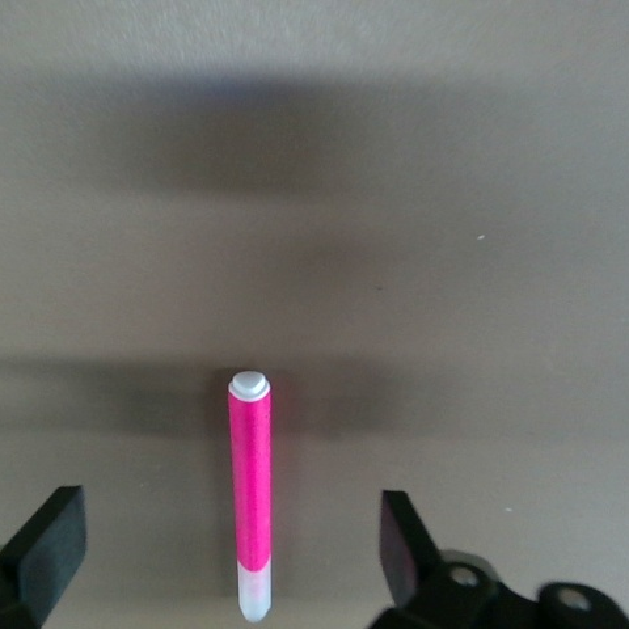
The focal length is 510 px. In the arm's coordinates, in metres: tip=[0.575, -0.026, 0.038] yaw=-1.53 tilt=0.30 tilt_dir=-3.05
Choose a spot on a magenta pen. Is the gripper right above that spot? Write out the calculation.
Magenta pen: at (248, 387)
Where the gripper would land: (239, 436)
Error right in the picture ≈ 0.004 m
Error up in the picture ≈ 0.020 m
Picture right, in the arm's axes = (cos(yaw), sin(yaw)) = (cos(-1.53), sin(-1.53)) = (0.041, -0.999)
Picture up, in the arm's axes = (-sin(yaw), cos(yaw)) = (0.999, 0.041)
Move = error right × picture right + error up × picture up = 0.004 × (0.041, -0.999) + 0.020 × (0.999, 0.041) = (0.020, -0.003) m
New position = tip + move = (0.575, -0.026) + (0.020, -0.003) = (0.595, -0.029) m
Distance to move = √(0.020² + (-0.003)²) = 0.02022 m
Lined up (within 0.02 m)? 0.02022 ≥ 0.02, so no
